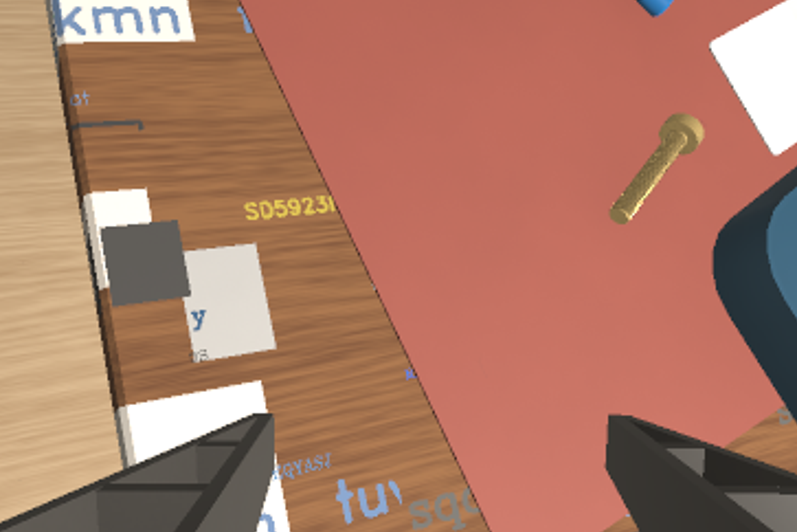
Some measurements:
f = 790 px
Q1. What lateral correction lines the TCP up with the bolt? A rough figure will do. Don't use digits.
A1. Right by ninety-four millimetres

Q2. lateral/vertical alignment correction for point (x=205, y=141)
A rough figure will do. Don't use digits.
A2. Left by sixty-six millimetres, then up by fifty-nine millimetres

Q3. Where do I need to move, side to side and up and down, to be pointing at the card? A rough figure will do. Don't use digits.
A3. Right by one hundred sixty-five millimetres, then up by ninety-two millimetres

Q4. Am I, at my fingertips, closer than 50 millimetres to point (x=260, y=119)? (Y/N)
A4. N

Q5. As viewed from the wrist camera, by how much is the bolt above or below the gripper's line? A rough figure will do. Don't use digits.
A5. Up by fifty-nine millimetres

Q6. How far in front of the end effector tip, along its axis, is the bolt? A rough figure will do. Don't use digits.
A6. One hundred fifty-two millimetres

